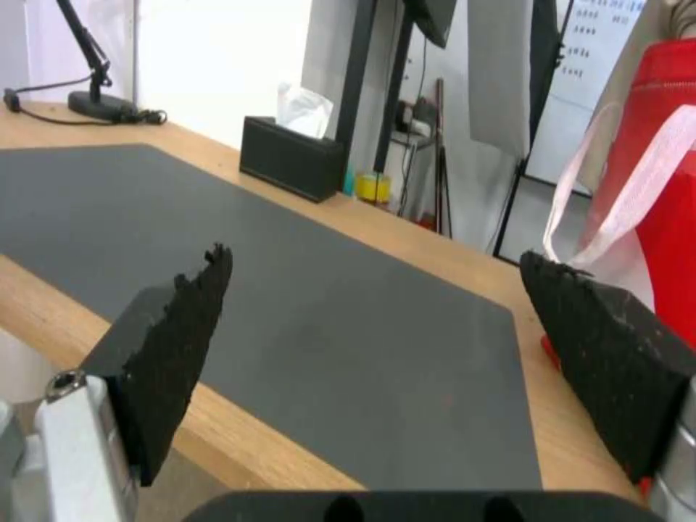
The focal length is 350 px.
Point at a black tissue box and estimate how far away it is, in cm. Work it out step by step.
Position in the image: (301, 164)
Edges: (242, 140), (342, 178)
Apparent span = √((342 − 242)² + (178 − 140)²) = 107 px
True span ≈ 24.5 cm
Depth = focal length × true span / apparent span = 350 × 24.5 / 107 = 80.1 cm
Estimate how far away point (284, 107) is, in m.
0.812
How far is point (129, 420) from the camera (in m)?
0.073
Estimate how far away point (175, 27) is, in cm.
99.3
